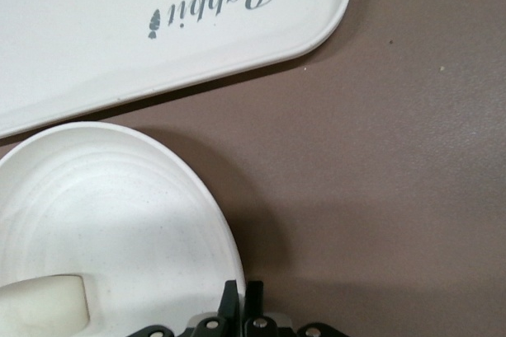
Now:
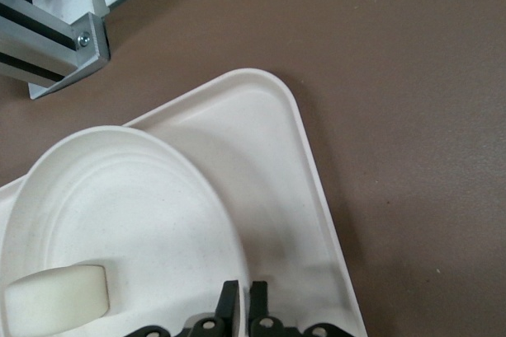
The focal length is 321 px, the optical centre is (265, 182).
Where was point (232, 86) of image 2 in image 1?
out of view
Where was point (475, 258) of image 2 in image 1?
out of view
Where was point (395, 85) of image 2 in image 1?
out of view
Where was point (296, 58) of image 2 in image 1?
out of view
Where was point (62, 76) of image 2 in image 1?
out of view
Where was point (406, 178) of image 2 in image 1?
out of view
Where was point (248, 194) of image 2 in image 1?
out of view
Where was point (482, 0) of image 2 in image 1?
out of view
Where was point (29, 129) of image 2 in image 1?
out of view
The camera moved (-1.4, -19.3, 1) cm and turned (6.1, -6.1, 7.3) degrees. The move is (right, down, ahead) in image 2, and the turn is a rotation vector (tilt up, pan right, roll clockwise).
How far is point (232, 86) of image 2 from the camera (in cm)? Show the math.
Match in image 1: out of view, so can't triangulate
Estimated depth ≈ 19.1 cm
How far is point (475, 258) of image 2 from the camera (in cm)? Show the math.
Match in image 1: out of view, so can't triangulate
Estimated depth ≈ 14.4 cm
